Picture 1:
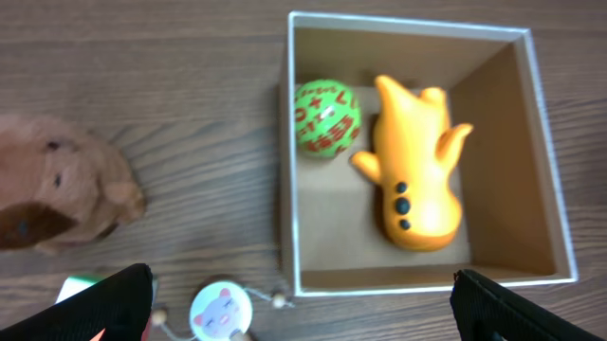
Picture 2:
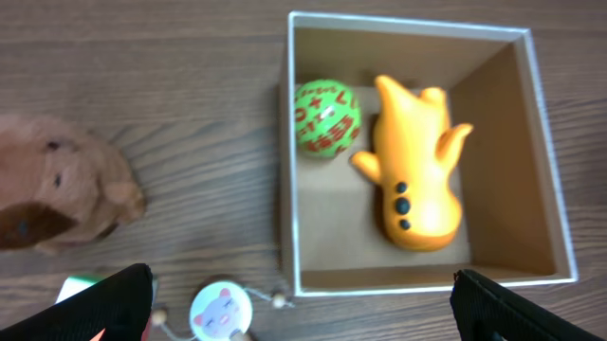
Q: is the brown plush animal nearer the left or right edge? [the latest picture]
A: Left.
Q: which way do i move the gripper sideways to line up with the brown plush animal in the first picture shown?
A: Left.
